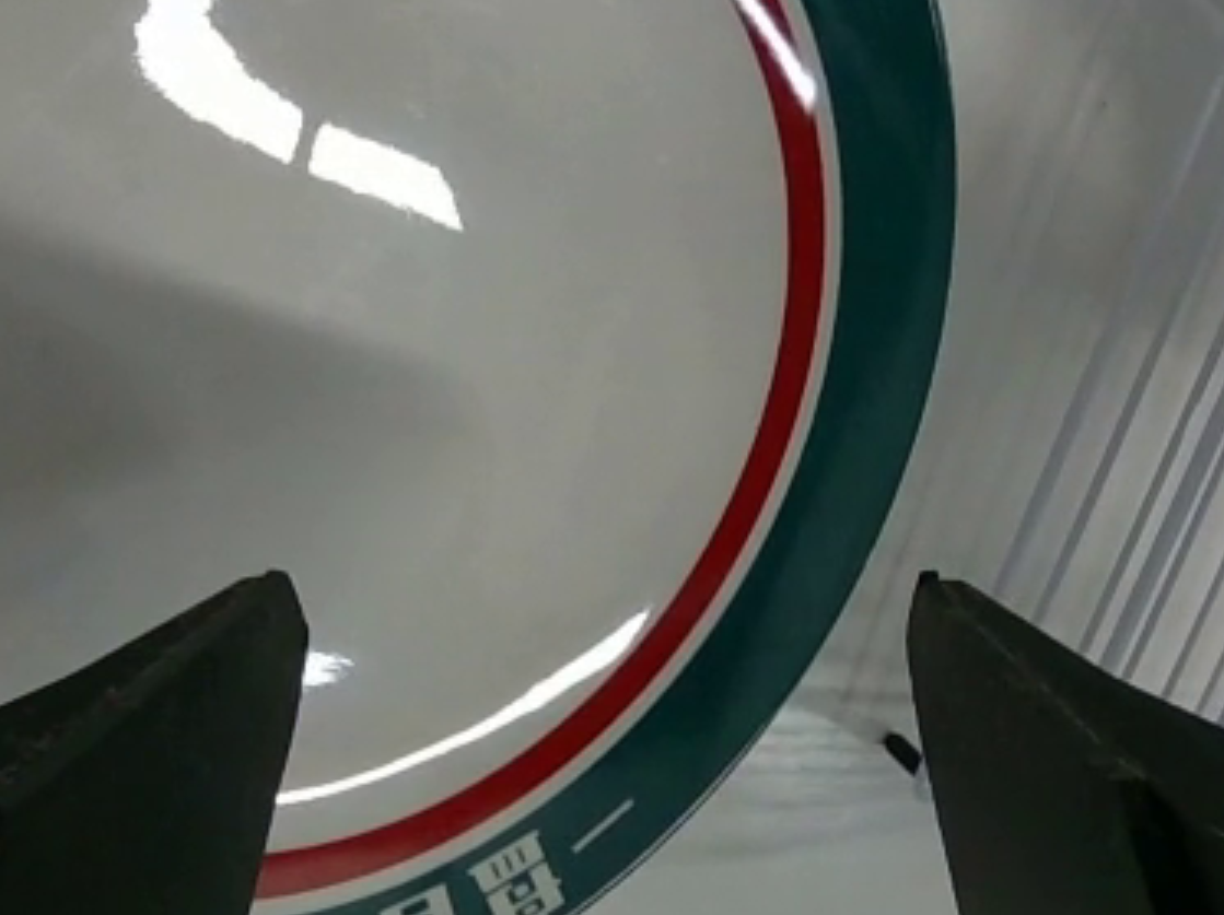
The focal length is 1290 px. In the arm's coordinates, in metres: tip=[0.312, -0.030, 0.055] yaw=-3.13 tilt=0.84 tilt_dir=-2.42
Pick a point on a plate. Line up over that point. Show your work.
Plate: at (218, 116)
Going straight down, the gripper lands at: (378, 476)
Gap right in the picture ≈ -0.018 m
Gap up in the picture ≈ 0.052 m
Picture right, in the arm's axes = (cos(yaw), sin(yaw)) = (cos(-3.13), sin(-3.13)) = (-1.000, -0.012)
Picture up, in the arm's axes = (-sin(yaw), cos(yaw)) = (0.012, -1.000)
Move = gap right · picture right + gap up · picture up = -0.018 · (-1.000, -0.012) + 0.052 · (0.012, -1.000) = (0.019, -0.052) m
Target = tip + move = (0.312, -0.030) + (0.019, -0.052) = (0.331, -0.082) m
Length of the move = √(0.019² + (-0.052)²) = 0.055 m
Lined up before moving (within 0.02 m)? 0.055 ≥ 0.02, so no
